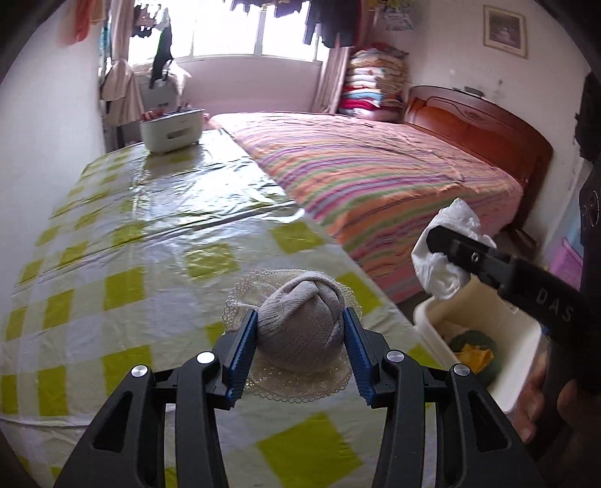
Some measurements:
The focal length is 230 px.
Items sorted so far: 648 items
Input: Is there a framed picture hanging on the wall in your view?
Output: Yes, a framed picture hangs on the wall.
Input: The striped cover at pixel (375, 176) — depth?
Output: 0.497 m
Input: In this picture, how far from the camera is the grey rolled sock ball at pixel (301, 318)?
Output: 0.108 m
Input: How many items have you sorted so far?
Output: I have sorted 648 items so far.
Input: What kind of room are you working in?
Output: A bedroom
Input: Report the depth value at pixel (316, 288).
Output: 0.120 m
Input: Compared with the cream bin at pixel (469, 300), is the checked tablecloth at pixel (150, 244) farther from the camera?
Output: No
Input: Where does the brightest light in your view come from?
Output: The window at the back
